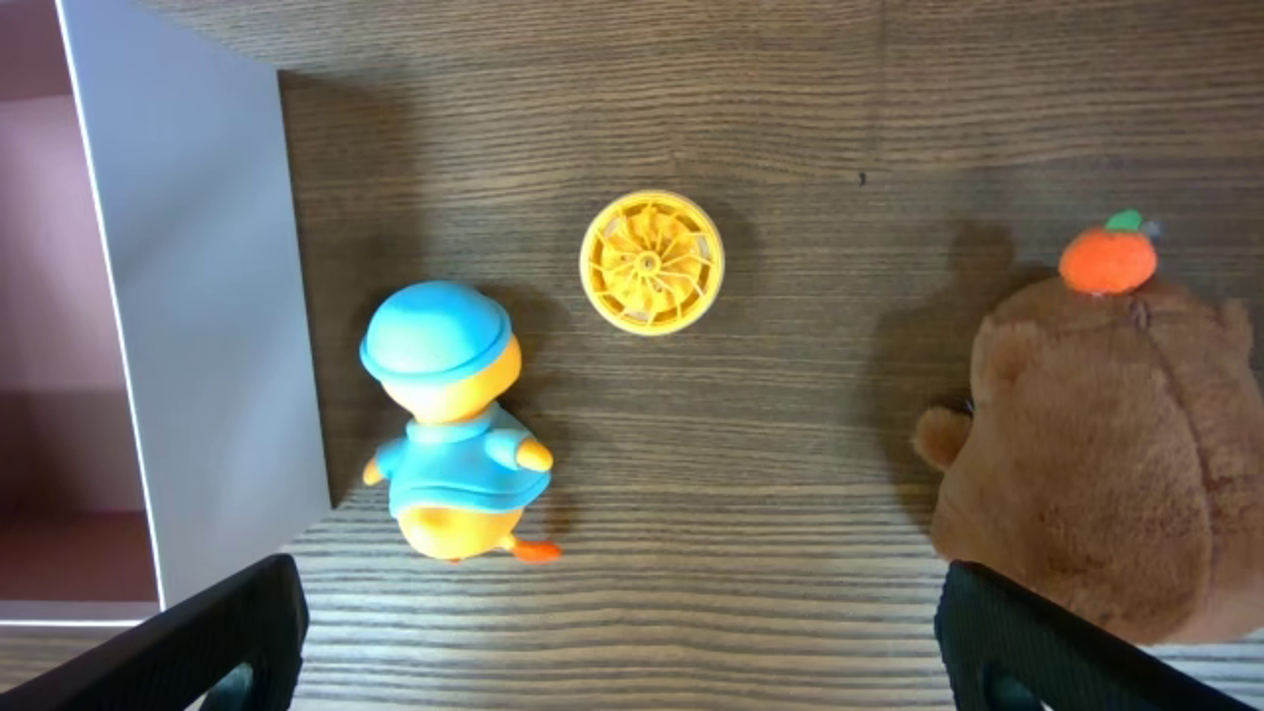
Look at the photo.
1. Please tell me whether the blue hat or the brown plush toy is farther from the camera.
the blue hat
